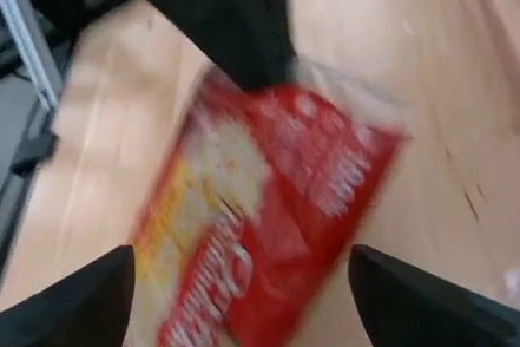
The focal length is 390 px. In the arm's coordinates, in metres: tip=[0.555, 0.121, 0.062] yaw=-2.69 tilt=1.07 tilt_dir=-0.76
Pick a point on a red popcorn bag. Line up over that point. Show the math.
Red popcorn bag: at (275, 169)
Spot straight below the gripper: (258, 267)
Error right in the picture ≈ 0.012 m
Error up in the picture ≈ 0.025 m
Picture right, in the arm's axes = (cos(yaw), sin(yaw)) = (cos(-2.69), sin(-2.69)) = (-0.900, -0.436)
Picture up, in the arm's axes = (-sin(yaw), cos(yaw)) = (0.436, -0.900)
Move = error right × picture right + error up × picture up = 0.012 × (-0.900, -0.436) + 0.025 × (0.436, -0.900) = (0.000, -0.028) m
Goal = tip + move = (0.555, 0.121) + (0.000, -0.028) = (0.555, 0.093) m
Distance to move = √(0.000² + (-0.028)²) = 0.028 m
Lined up already (within 0.02 m)? 0.028 ≥ 0.02, so no
